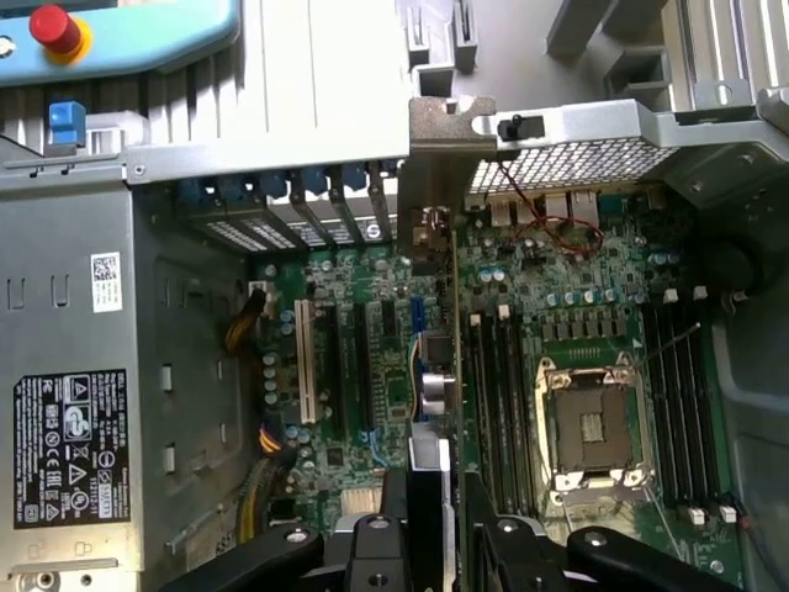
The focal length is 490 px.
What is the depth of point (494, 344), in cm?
34.4
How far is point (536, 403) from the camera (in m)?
0.342
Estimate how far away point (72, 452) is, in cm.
20.5
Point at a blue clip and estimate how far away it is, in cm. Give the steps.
Position in the image: (67, 116)
Edge pixels: (67, 101), (67, 143)
Span in the image = 143 - 101 = 42 px
Physical span: about 1.9 cm
Distance = focal length * physical span / span in the image = 490 * 1.9 / 42 = 22.2 cm
